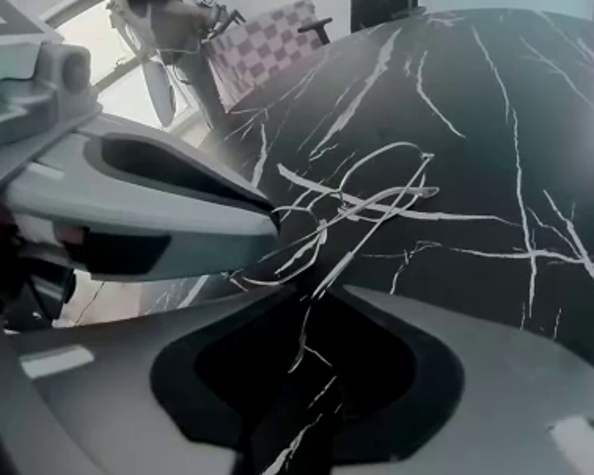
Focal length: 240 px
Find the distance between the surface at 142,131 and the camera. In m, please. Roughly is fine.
Estimated at 0.10 m.
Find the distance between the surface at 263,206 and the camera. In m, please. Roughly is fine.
Estimated at 0.11 m.
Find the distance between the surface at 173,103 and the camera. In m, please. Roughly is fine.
Estimated at 1.32 m.
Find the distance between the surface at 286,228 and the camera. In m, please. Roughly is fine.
Estimated at 0.17 m.
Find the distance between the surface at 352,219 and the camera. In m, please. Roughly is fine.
Estimated at 0.16 m.
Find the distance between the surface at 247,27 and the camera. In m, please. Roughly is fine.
Estimated at 0.89 m.
